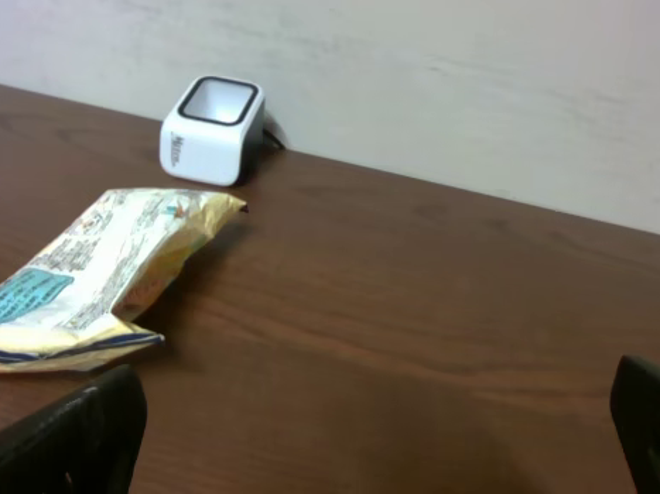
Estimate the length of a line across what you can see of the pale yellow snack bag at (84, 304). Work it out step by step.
Actual size ≈ 19.6 cm
Endpoints: (1, 371), (225, 193)
Size in the image = √((225 - 1)² + (371 - 193)²) = 286 px
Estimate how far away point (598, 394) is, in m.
0.339
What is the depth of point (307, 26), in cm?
55.1
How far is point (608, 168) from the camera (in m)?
0.580
